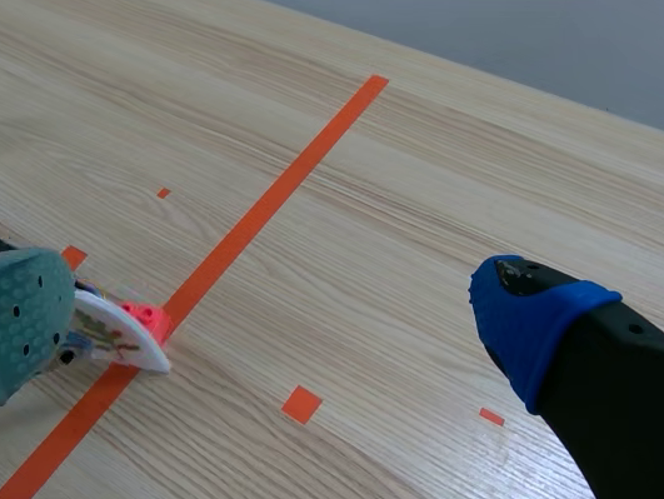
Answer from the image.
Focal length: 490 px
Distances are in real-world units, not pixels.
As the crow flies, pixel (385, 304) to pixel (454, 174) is 14.5 cm.
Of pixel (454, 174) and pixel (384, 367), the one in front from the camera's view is pixel (384, 367).
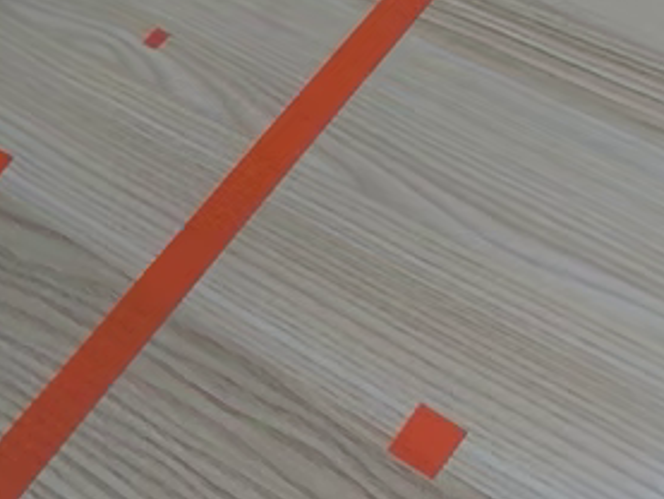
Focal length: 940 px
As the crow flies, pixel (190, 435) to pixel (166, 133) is 12.9 cm.
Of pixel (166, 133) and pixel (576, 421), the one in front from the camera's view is pixel (576, 421).
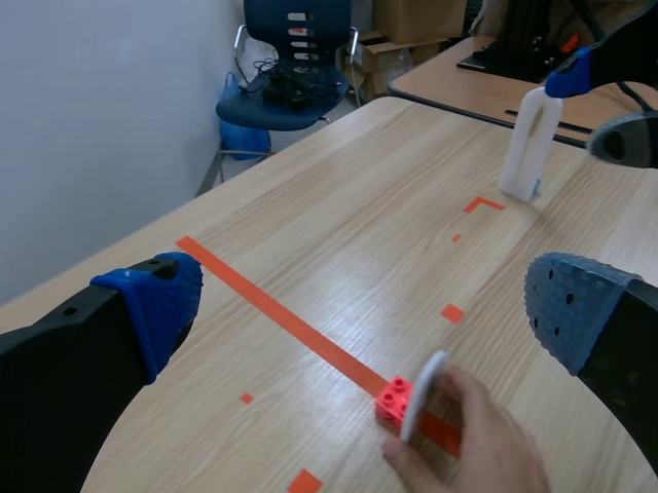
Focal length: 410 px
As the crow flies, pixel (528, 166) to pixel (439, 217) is 13.0 cm.
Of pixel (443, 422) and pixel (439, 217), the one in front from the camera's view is pixel (443, 422).
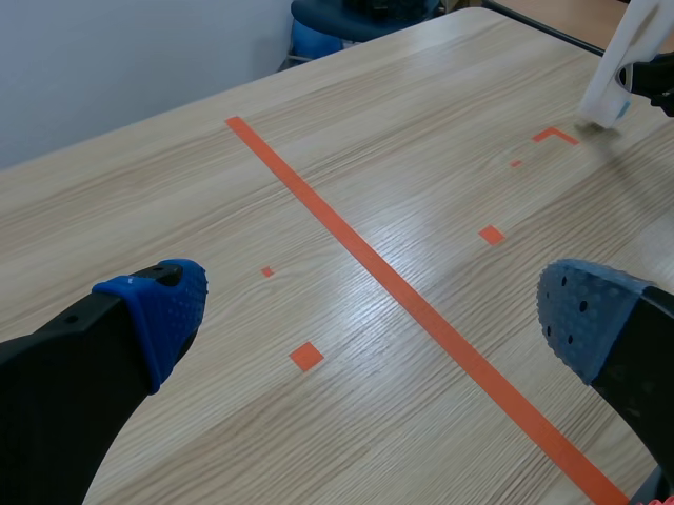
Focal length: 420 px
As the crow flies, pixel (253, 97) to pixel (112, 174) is 20.7 cm.
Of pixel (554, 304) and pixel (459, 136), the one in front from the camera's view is pixel (554, 304).
